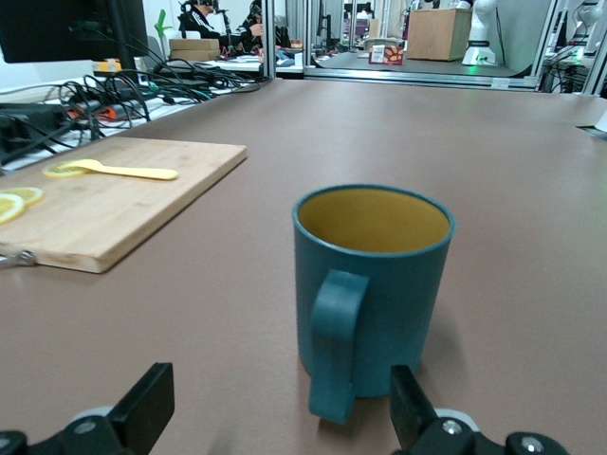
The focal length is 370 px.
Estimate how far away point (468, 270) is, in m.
0.30
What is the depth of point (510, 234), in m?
0.36
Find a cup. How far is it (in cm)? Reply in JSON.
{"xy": [372, 242], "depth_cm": 22.2}
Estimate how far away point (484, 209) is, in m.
0.41
